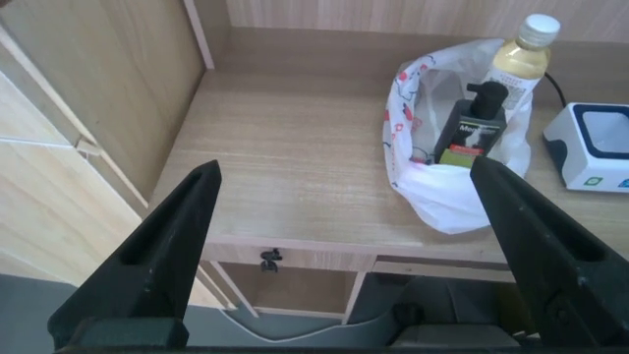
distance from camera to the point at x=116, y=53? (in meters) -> 0.380 meters
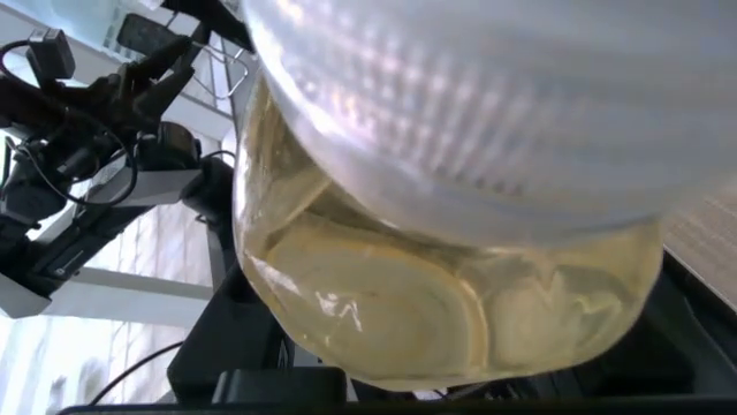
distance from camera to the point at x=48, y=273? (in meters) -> 0.571 meters
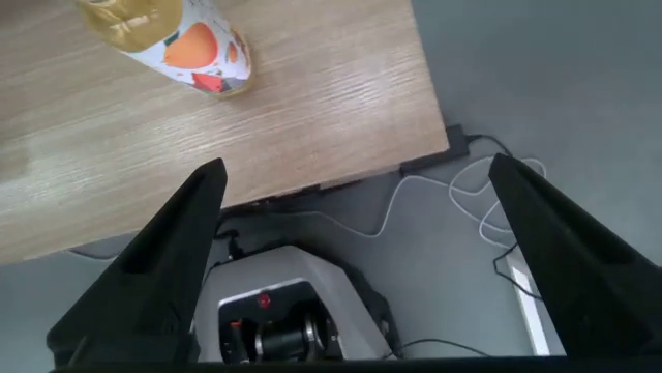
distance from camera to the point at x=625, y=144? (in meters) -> 0.935 meters
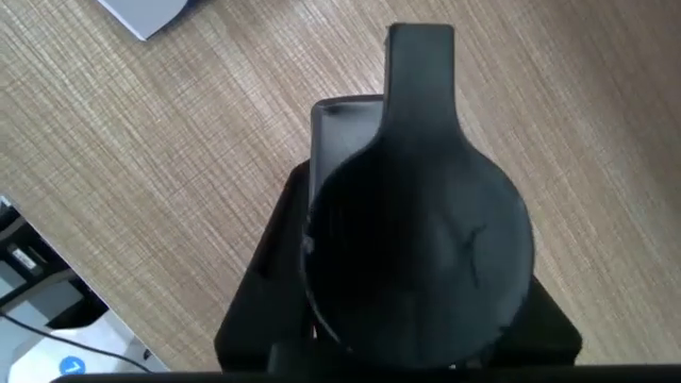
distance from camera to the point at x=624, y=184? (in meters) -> 0.193 meters
